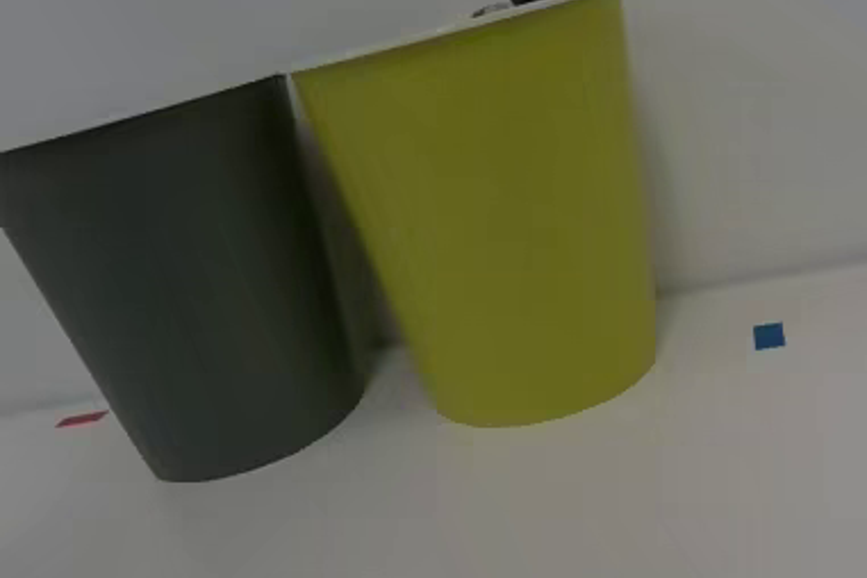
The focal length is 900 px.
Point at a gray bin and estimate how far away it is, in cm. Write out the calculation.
Pixel: (196, 274)
Endpoints: (129, 120), (278, 461)
Apparent size = sqrt((278 - 129)**2 + (461 - 120)**2) = 372 px
Real size ~ 23.0 cm
Depth = focal length * real size / apparent size = 900 * 23.0 / 372 = 55.6 cm
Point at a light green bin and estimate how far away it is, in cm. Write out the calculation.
Pixel: (492, 215)
Endpoints: (453, 33), (571, 413)
Apparent size = sqrt((571 - 453)**2 + (413 - 33)**2) = 398 px
Real size ~ 23.0 cm
Depth = focal length * real size / apparent size = 900 * 23.0 / 398 = 52.0 cm
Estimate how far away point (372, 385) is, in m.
0.67
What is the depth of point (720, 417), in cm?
49.7
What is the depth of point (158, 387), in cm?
54.7
